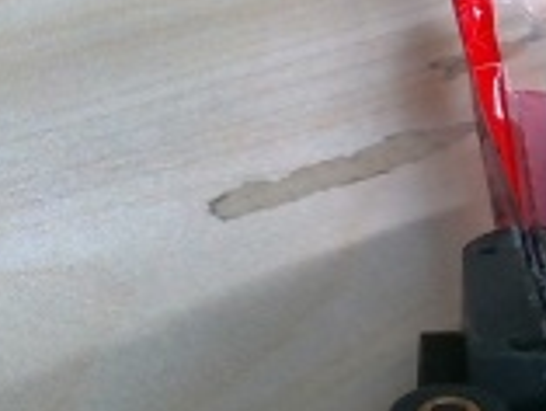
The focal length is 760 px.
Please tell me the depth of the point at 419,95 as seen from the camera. Approximately 13.3 centimetres.
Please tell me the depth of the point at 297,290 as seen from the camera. Approximately 12.3 centimetres.
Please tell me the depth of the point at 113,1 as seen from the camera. Approximately 13.8 centimetres.
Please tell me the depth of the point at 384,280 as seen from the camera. Approximately 12.3 centimetres.
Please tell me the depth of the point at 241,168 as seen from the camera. Approximately 12.9 centimetres.
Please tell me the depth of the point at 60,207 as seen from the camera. Approximately 12.7 centimetres.
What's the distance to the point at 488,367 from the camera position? 7.6 centimetres.
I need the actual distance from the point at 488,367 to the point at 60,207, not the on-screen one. Somewhere around 7.6 centimetres.
